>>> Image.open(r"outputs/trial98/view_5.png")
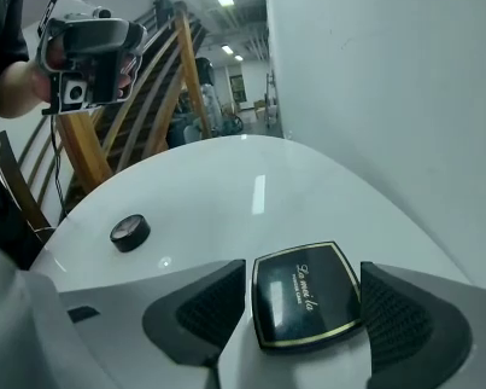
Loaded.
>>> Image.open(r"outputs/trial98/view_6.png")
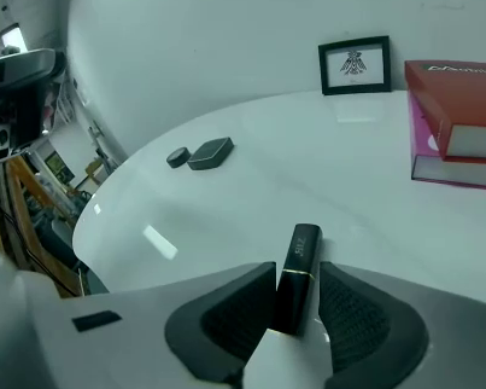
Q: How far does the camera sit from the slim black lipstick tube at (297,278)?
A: 11.3cm.
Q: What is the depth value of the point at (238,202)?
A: 21.5cm.
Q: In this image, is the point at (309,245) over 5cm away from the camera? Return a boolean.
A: True
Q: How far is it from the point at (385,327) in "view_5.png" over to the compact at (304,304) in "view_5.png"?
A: 4.2cm.
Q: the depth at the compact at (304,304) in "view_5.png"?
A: 8.7cm.
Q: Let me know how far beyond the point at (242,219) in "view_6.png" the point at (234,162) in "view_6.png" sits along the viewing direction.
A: 9.2cm.
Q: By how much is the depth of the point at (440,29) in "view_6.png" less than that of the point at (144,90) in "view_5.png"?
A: 147.6cm.
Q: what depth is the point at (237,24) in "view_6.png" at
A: 38.7cm.
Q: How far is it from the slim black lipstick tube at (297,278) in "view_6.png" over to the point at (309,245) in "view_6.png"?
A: 2.3cm.
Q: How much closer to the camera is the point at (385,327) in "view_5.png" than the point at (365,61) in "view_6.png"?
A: 19.9cm.
